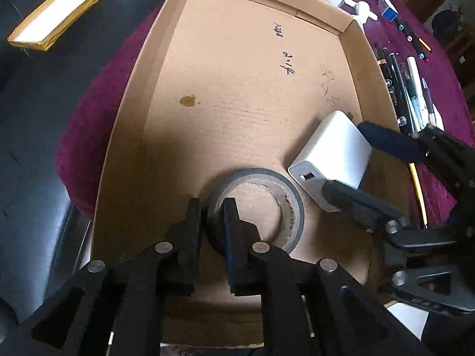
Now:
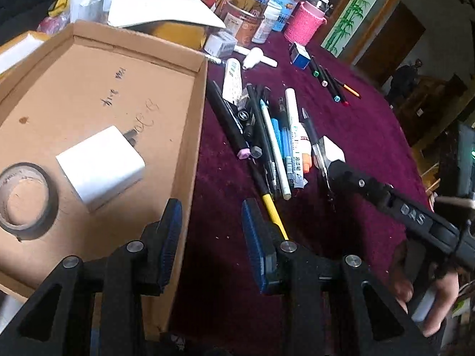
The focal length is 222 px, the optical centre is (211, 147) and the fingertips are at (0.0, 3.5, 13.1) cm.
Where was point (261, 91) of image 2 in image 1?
[390, 56]
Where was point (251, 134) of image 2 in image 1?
[396, 103]
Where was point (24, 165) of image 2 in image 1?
[253, 172]
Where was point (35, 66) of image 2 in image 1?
[170, 21]
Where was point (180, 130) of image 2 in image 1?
[357, 102]
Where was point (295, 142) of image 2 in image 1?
[421, 111]
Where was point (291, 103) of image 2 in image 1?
[414, 70]
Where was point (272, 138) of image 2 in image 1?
[410, 108]
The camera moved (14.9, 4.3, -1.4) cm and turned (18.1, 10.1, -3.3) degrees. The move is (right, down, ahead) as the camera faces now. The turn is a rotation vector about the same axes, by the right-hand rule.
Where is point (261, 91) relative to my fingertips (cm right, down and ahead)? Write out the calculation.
Match in image 1: (390, 56)
Lens distortion: too large to triangulate
Depth by eye ≈ 33.0 cm
Right of the camera ≈ 7.8 cm
Down from the camera ≈ -8.7 cm
From the fingertips = (right, down, depth) − fingertips = (7.8, -8.7, 33.0) − (0.0, 3.5, 13.1) = (7.8, -12.2, 19.9) cm
Between the fingers? no
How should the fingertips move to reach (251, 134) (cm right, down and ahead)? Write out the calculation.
Match in image 1: (396, 103)
Lens distortion: too large to triangulate
Depth by eye ≈ 25.8 cm
Right of the camera = (x − centre x) × depth ÷ focal length = (251 − 211) × 25.8 ÷ 222 = 4.6 cm
Down from the camera = (y − centre y) × depth ÷ focal length = (134 − 147) × 25.8 ÷ 222 = -1.5 cm
From the fingertips = (right, down, depth) − fingertips = (4.6, -1.5, 25.8) − (0.0, 3.5, 13.1) = (4.6, -5.0, 12.7) cm
Between the fingers? no
